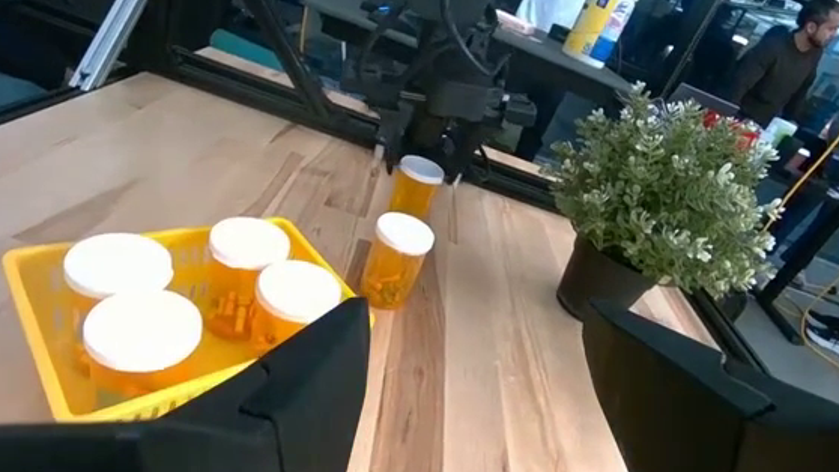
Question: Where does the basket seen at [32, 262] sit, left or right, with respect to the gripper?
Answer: Left

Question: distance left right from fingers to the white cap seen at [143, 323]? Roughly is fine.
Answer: 14 cm left

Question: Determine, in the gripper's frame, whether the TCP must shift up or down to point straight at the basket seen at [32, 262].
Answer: Down

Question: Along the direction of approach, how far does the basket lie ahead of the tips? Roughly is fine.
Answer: 12 cm

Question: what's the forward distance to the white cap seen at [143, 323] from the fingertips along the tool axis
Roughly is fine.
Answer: 9 cm

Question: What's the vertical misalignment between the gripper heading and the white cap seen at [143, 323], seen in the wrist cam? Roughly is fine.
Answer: 6 cm down

